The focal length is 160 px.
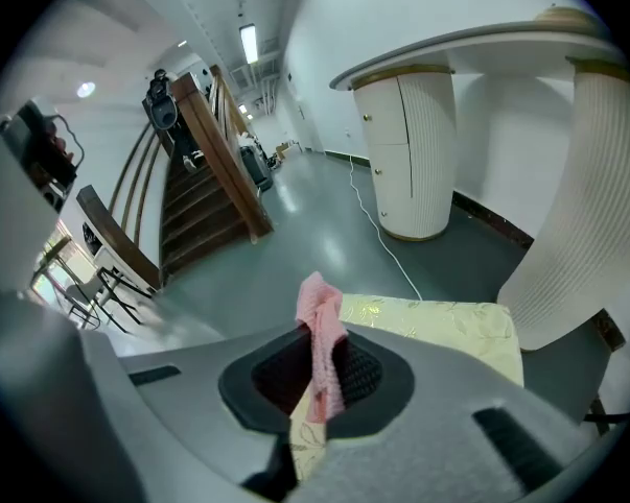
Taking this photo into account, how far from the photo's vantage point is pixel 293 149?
4981 millimetres

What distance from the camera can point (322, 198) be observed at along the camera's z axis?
144.7 cm

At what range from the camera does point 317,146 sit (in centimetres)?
324.1

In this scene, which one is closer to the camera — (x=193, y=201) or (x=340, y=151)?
(x=193, y=201)

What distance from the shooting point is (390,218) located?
73.9cm

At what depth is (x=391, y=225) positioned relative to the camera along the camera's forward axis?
76.7 cm

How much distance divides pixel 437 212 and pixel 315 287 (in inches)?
30.51

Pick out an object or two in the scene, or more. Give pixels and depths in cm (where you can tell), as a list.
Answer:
- seat (432, 331): 13.4 cm
- pink cloth (323, 344)

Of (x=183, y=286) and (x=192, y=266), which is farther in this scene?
(x=192, y=266)

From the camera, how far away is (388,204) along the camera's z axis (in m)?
0.687

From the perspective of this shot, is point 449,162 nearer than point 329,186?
Yes

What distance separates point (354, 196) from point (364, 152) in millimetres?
804

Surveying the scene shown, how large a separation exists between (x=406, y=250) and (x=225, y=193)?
5.810ft

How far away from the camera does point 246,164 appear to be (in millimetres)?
1991

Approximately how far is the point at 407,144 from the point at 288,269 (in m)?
0.842

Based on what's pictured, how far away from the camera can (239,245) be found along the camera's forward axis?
1.321 meters

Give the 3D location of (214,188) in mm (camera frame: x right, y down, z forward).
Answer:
(-1132, -698, 1508)

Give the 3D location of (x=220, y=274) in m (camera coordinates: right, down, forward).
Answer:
(-0.726, 0.188, 1.108)
